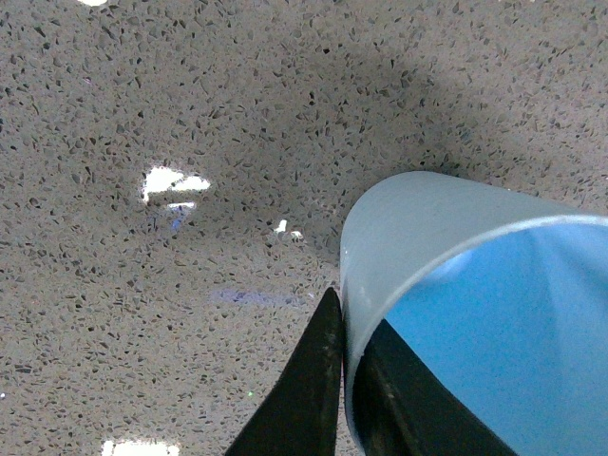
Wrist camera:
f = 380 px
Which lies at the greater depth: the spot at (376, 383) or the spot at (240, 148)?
The spot at (240, 148) sits farther back.
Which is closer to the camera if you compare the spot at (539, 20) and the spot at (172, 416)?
The nearer one is the spot at (539, 20).
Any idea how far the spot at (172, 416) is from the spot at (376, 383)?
The distance is about 13.6 centimetres.
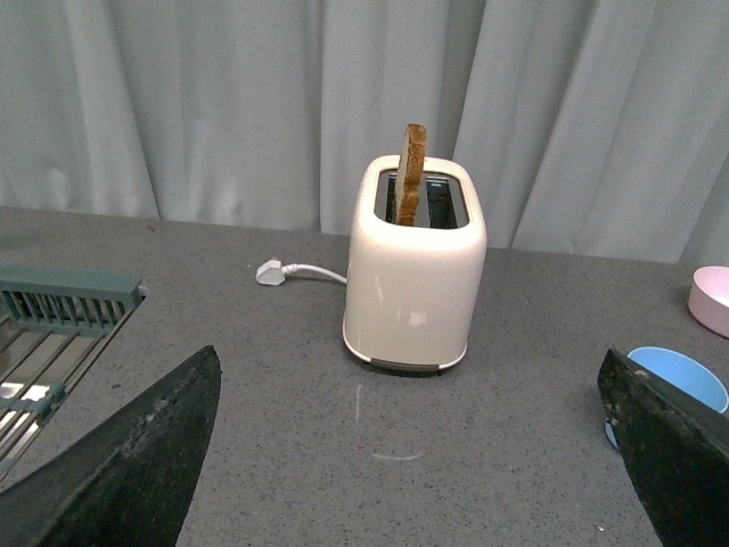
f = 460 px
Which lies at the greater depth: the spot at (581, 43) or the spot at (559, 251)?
The spot at (559, 251) sits farther back.
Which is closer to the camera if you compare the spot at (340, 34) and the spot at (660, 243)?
The nearer one is the spot at (340, 34).
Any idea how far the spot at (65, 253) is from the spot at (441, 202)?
The distance is about 54.2 centimetres.
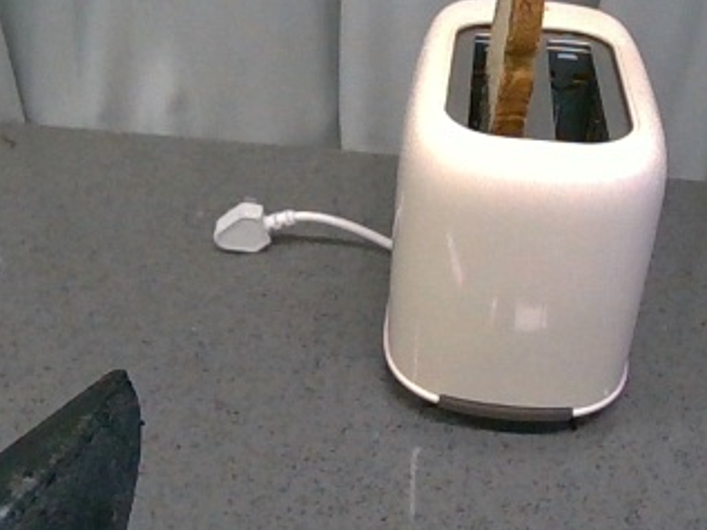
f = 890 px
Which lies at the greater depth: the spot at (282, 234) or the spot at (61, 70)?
The spot at (61, 70) sits farther back.
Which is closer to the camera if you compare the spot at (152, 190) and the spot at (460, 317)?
The nearer one is the spot at (460, 317).
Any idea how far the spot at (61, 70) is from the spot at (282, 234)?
The distance is about 26.8 centimetres.
